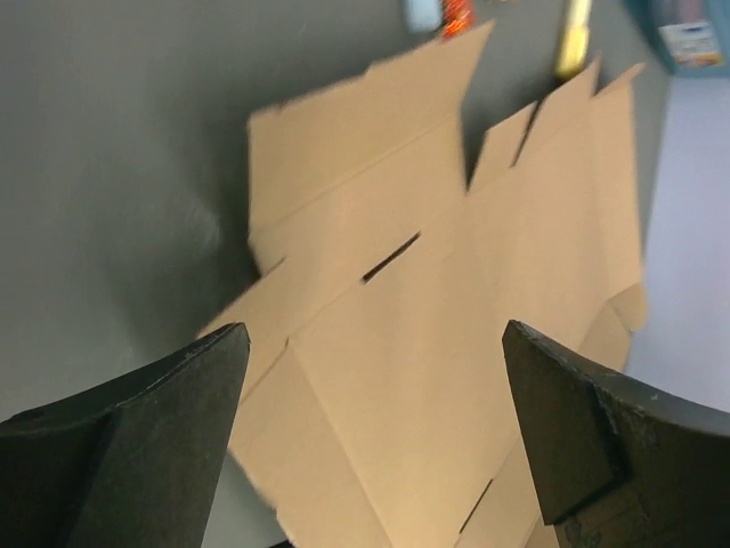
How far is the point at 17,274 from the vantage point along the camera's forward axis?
0.157 metres

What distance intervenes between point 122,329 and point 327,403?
0.123m

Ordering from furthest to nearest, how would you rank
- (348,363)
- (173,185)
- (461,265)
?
(461,265) > (348,363) > (173,185)

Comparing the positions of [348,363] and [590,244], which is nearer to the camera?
[348,363]

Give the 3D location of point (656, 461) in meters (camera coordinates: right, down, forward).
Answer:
(0.044, 0.029, 0.068)

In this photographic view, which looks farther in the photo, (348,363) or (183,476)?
(348,363)

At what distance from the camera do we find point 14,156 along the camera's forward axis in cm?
15.3

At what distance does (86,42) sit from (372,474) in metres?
0.281

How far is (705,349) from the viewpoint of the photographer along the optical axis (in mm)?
661

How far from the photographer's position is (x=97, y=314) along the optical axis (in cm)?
17.6

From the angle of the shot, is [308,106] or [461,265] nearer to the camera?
[308,106]

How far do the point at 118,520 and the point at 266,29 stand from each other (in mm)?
209

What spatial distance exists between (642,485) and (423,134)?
0.823 ft

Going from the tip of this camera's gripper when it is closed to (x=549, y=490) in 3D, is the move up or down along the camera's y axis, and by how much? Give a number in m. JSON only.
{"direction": "down", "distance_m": 0.035}

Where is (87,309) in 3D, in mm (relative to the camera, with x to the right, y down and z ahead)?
(-112, 14, 174)

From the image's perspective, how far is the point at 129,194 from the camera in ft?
0.588

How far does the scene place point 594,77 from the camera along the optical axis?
45.6cm

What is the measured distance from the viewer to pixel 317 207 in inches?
9.10

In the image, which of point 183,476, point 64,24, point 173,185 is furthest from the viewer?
point 173,185

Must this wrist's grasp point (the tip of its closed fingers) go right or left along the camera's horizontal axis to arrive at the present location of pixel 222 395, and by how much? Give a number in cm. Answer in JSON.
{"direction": "left", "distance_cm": 4.3}

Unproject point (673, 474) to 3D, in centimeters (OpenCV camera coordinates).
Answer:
(4.4, 2.9, 6.4)

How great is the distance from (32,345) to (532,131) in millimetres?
376

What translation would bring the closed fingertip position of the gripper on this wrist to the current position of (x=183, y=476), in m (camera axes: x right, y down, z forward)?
(-0.044, 0.027, -0.048)

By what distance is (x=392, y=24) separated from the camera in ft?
0.874

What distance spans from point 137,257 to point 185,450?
0.109 m

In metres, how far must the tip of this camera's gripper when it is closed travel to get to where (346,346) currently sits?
0.122

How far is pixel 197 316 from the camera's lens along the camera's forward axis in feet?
0.674
